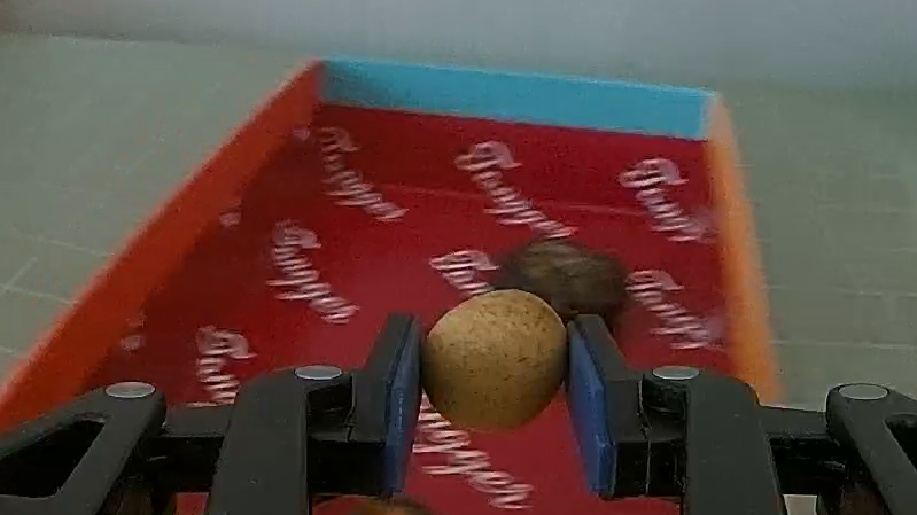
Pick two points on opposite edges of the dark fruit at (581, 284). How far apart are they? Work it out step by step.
True size ≈ 4.3 cm
Endpoints: (505, 257), (626, 300)
Size in pixels = √((626 − 505)² + (300 − 257)²) = 128 px
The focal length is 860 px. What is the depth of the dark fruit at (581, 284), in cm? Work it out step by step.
Depth = focal length × true size ÷ size in pixels = 860 × 4.3 ÷ 128 = 28.9 cm
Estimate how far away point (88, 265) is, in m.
0.311
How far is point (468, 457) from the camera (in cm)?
23.5
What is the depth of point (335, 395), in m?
0.103
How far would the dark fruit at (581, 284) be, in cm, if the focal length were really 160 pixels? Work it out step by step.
Depth = focal length × true size ÷ size in pixels = 160 × 4.3 ÷ 128 = 5.4 cm
